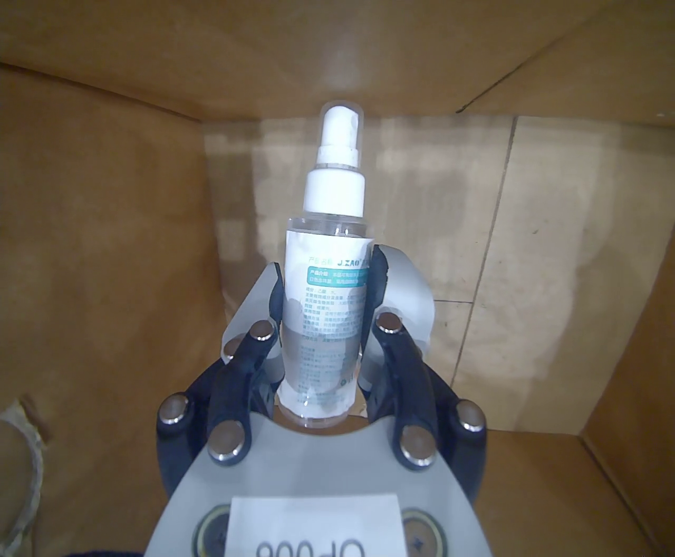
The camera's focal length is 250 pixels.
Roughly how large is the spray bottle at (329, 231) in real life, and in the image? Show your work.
Real size ≈ 14.6 cm
Endpoints: (318, 427), (337, 102)
Size in the image = √((337 - 318)² + (427 - 102)²) = 326 px
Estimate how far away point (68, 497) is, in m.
0.085
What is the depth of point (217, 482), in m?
0.052
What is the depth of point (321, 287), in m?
0.102
